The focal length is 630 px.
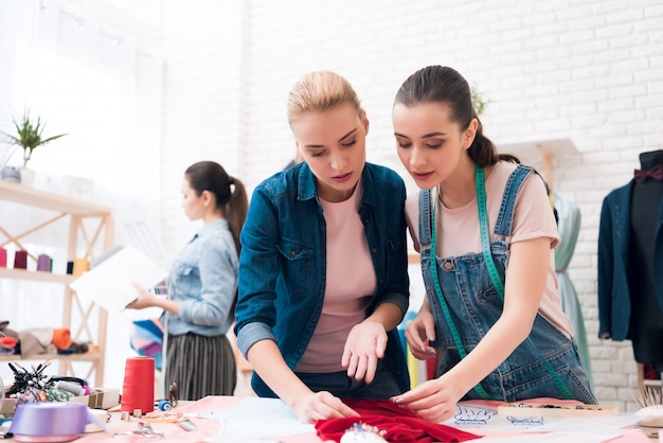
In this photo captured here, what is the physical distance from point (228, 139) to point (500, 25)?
2299 millimetres

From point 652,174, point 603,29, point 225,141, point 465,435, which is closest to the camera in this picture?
point 465,435

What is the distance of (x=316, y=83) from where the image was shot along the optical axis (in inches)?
53.2

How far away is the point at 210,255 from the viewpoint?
2.76m

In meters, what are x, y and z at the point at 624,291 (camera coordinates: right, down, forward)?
(1.52, 0.37, 3.26)

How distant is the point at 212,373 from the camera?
2.85 meters

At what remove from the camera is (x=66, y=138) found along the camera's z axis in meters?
4.41

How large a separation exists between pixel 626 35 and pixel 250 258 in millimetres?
3552

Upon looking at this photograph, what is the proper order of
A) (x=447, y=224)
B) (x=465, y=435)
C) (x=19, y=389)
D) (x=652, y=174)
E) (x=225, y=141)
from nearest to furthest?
(x=465, y=435)
(x=19, y=389)
(x=447, y=224)
(x=652, y=174)
(x=225, y=141)

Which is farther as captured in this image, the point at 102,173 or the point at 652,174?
the point at 102,173

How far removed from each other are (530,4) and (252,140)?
238 cm

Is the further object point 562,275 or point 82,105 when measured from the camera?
point 82,105

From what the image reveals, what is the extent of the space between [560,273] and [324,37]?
276 centimetres

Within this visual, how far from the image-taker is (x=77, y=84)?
457 cm

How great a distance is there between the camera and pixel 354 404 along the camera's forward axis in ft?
4.29

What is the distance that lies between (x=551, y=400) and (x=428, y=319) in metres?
0.32

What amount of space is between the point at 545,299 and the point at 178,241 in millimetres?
4135

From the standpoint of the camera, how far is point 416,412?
3.68 ft

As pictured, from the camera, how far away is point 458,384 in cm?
115

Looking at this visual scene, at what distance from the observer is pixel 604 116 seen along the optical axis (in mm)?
4027

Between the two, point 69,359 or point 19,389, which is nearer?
point 19,389

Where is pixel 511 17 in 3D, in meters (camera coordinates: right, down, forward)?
(1.26, -1.43, 4.39)

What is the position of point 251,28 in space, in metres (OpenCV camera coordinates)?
(-0.69, -1.68, 5.44)
